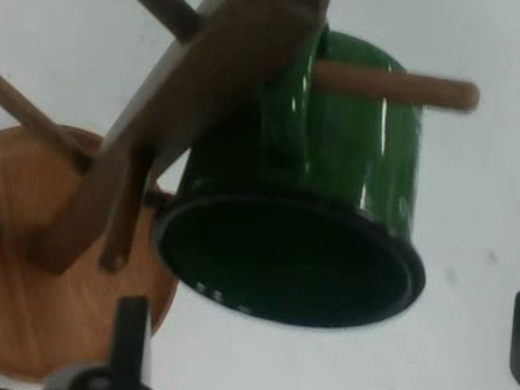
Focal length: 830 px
Input: Scanning the image like a line of Arabic text, which would you come to first, the green mug at (286, 225) or the wooden mug tree at (34, 225)?
A) the green mug
B) the wooden mug tree
Output: A) the green mug
Input: If I crop a thin strip at a time from the left side, which of the green mug at (286, 225) or the wooden mug tree at (34, 225) stays in the picture longer?
A) the green mug
B) the wooden mug tree
Output: A) the green mug
